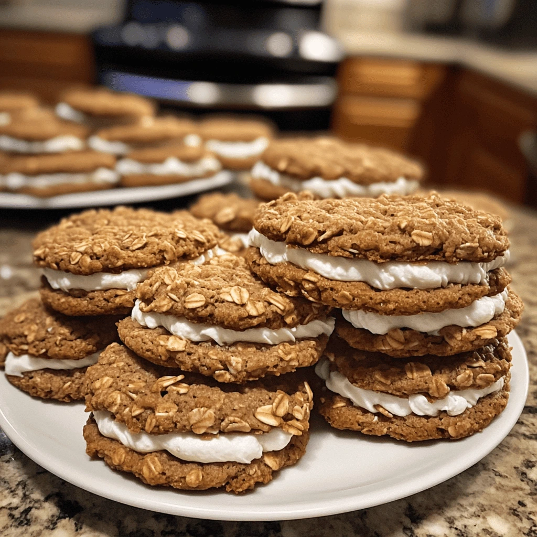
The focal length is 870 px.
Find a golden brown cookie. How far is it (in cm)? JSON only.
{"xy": [369, 294], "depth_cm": 27.4}
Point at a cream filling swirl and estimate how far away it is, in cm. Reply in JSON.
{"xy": [377, 269], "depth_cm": 27.6}
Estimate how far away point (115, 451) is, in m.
0.27
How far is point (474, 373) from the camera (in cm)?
29.0
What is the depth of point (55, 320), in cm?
31.6
